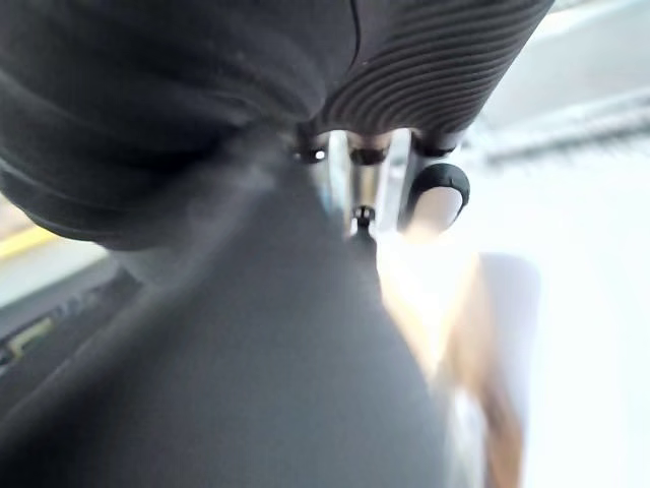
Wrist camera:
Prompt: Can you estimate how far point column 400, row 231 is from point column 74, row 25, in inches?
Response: 4.6 inches

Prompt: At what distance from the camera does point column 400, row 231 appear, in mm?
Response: 132 millimeters

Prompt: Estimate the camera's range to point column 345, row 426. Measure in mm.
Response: 35 millimeters

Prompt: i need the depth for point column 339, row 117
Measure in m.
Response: 0.080 meters

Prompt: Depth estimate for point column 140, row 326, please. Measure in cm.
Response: 4.0 centimeters

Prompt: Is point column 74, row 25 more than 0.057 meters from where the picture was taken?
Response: no

